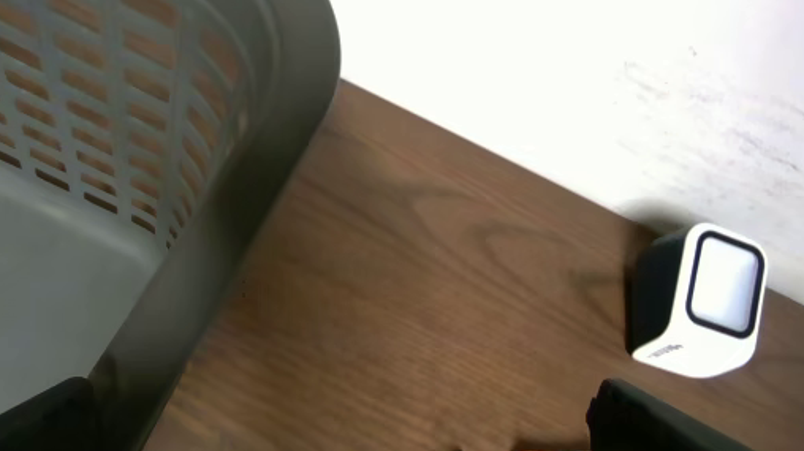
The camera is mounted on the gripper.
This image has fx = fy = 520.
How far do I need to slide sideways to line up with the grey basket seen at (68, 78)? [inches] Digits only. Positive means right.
-5.3

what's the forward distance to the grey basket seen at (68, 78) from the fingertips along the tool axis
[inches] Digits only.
7.6

